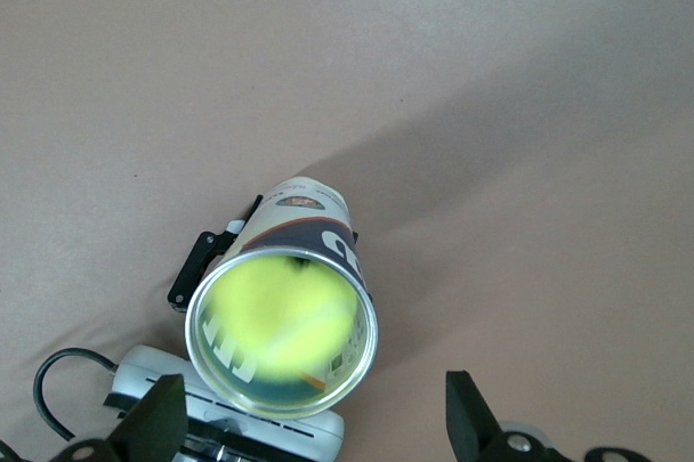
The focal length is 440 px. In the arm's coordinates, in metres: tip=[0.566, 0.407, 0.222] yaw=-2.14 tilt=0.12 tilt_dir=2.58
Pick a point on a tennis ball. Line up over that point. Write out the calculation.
Tennis ball: pixel (287, 308)
Where the gripper would land: (321, 328)
Gap right in the image ≈ -0.016 m
Gap up in the image ≈ 0.010 m
Image right, in the arm's axes = (cos(yaw), sin(yaw)) = (cos(-2.14), sin(-2.14)) = (-0.539, -0.842)
Image up, in the arm's axes = (-sin(yaw), cos(yaw)) = (0.842, -0.539)
Move = gap right × image right + gap up × image up = -0.016 × (-0.539, -0.842) + 0.010 × (0.842, -0.539) = (0.017, 0.008) m
Goal = tip + move = (0.566, 0.407) + (0.017, 0.008) = (0.583, 0.415) m
Distance to move = √(0.017² + 0.008²) = 0.019 m
Lined up before moving (within 0.02 m)? 0.019 < 0.02, so yes
